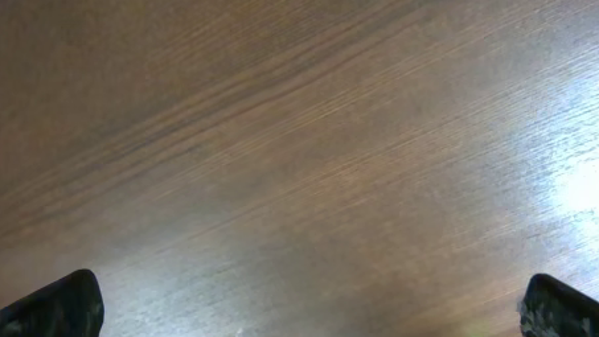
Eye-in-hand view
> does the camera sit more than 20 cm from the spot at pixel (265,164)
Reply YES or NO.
YES.
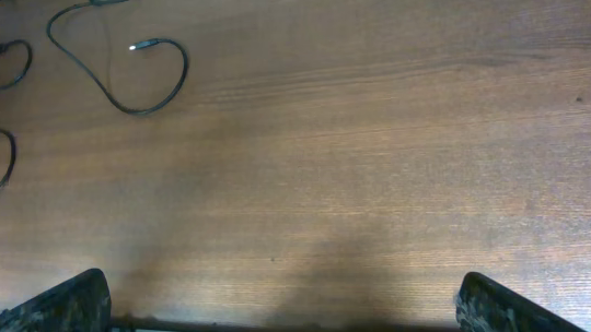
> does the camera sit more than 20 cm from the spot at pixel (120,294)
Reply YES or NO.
YES.
